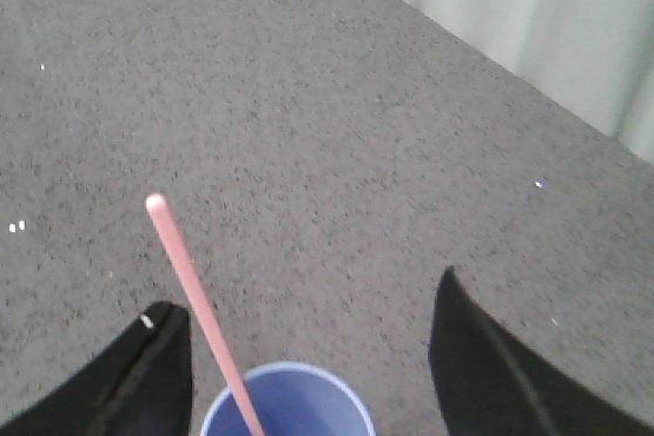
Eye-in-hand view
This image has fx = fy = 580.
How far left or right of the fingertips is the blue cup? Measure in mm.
right: 7 mm
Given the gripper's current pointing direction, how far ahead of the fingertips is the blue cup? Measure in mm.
138 mm
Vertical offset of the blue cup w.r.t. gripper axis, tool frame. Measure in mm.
down: 150 mm
